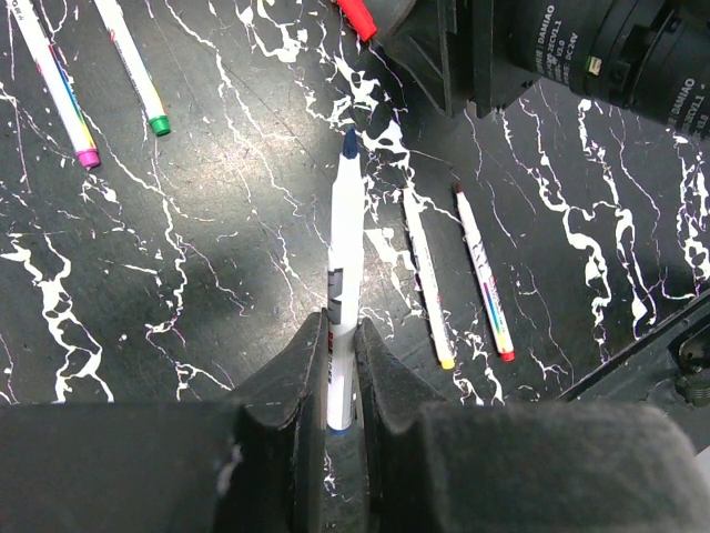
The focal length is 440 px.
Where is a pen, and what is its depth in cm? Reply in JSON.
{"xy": [486, 282], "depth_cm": 30.6}
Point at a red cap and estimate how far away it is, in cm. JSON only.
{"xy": [363, 19], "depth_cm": 26.2}
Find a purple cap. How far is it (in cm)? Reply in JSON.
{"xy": [90, 160], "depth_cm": 23.1}
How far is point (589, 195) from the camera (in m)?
0.334
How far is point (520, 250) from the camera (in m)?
0.322
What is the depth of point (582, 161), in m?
0.329
